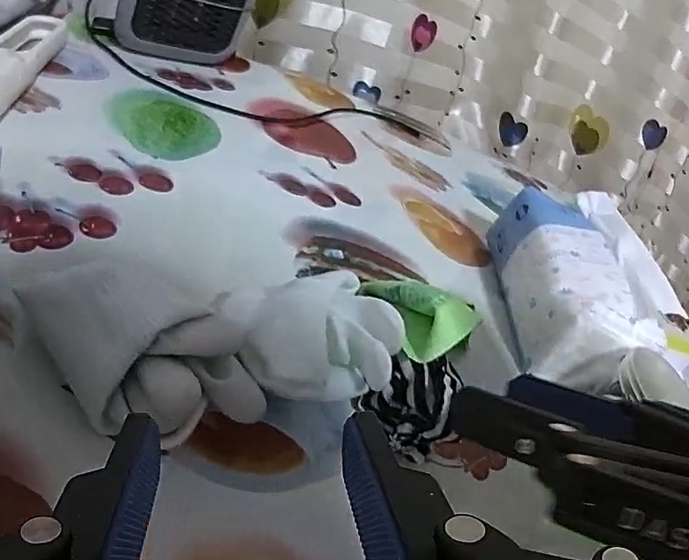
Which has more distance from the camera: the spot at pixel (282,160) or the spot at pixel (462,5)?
the spot at pixel (462,5)
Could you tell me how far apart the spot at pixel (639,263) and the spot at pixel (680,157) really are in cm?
63.0 centimetres
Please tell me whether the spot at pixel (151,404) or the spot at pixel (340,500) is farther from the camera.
the spot at pixel (340,500)
